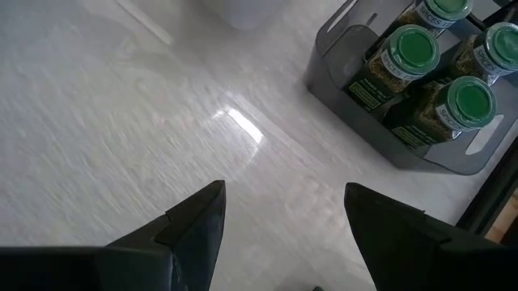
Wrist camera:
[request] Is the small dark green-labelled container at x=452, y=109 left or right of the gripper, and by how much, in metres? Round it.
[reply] From here, 0.14 metres right.
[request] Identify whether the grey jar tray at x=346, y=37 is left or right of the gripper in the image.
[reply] Easy: right.
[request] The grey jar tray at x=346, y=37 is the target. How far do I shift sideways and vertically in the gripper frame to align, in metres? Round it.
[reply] It's 0.10 metres right and 0.07 metres up in the gripper's frame.
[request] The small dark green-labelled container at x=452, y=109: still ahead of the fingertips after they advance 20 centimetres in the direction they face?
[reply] No
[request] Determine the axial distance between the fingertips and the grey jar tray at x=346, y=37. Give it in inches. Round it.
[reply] 11 inches from the fingertips.
